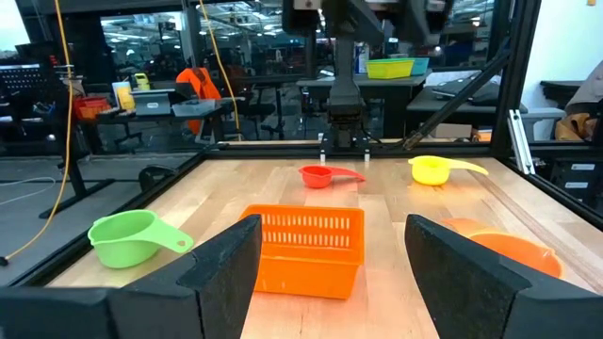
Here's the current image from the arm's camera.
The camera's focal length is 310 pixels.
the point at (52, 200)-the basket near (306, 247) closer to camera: The basket near (306, 247)
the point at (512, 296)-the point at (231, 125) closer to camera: The point at (512, 296)
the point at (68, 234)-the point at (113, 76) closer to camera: The point at (68, 234)
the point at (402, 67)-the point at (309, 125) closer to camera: The point at (402, 67)
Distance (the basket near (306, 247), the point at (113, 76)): 12.9 ft
